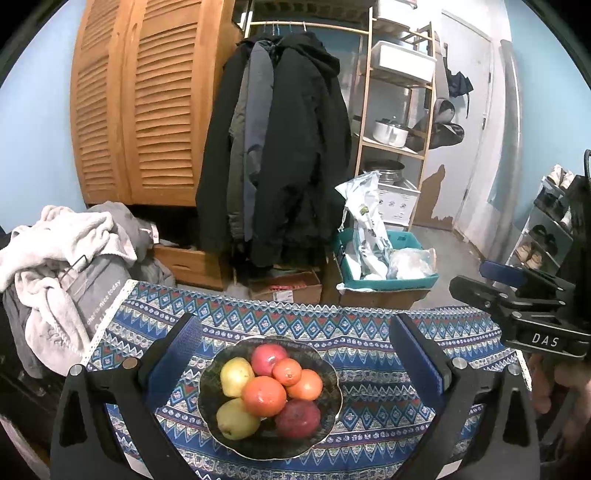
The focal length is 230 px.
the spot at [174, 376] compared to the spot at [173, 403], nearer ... the spot at [174, 376]
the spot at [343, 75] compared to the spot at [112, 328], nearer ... the spot at [112, 328]
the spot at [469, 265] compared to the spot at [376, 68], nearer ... the spot at [376, 68]
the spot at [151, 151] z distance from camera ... 0.630 meters
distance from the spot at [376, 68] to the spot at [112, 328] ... 1.149 meters
